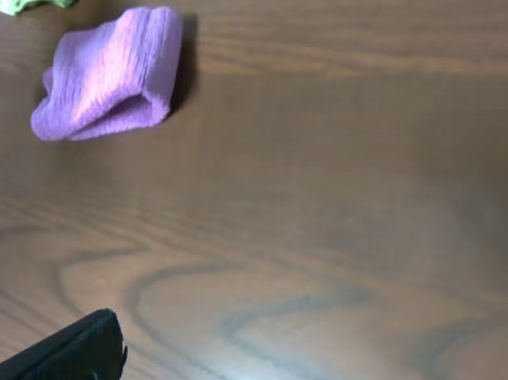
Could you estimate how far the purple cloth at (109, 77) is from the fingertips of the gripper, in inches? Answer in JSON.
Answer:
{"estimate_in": 13.9}
